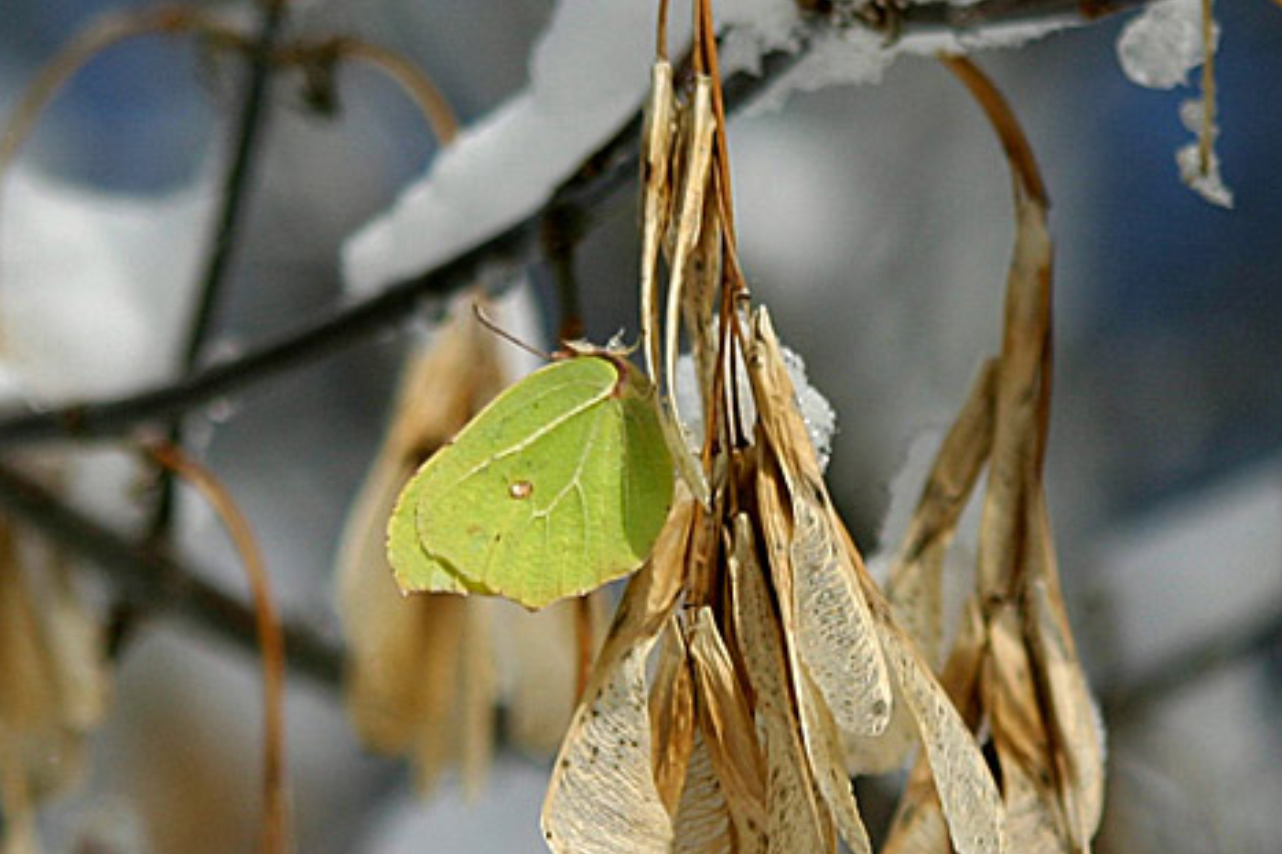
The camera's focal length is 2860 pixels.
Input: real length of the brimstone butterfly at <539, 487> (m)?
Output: It comes to about 0.030 m.
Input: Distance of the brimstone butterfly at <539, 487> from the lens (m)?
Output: That's 0.280 m.
